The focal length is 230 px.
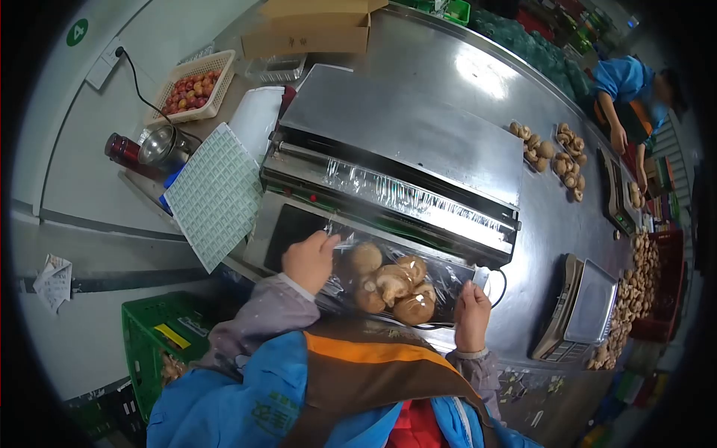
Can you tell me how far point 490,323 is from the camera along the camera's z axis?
49.7cm

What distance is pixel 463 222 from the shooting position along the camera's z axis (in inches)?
14.87

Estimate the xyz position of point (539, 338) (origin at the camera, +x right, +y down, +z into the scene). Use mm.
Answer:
(533, 356, 458)

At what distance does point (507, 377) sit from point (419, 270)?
1748 mm

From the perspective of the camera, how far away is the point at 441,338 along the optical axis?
19.19 inches

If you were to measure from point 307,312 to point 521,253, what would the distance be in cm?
57.5

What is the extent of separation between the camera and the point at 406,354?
0.24 m

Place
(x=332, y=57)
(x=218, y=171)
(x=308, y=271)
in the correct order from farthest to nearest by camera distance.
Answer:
(x=332, y=57) > (x=218, y=171) > (x=308, y=271)

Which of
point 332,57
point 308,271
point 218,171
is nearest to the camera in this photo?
point 308,271

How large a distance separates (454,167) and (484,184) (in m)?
0.07

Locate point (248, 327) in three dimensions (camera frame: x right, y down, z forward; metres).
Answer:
(-0.147, 0.143, 0.251)

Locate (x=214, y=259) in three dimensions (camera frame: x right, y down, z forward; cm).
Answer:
(-35.2, 9.8, 46.5)

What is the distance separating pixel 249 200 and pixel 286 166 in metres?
0.18

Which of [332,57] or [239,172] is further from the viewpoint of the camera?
[332,57]

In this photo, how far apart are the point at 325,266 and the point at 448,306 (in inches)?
9.19

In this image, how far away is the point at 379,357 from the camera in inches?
9.04

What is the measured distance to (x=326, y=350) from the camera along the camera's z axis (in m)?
0.22

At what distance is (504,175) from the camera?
389mm

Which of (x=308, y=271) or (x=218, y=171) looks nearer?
(x=308, y=271)

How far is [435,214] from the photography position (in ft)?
1.22

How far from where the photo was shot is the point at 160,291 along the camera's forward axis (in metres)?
0.55

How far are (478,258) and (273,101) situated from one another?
600 mm
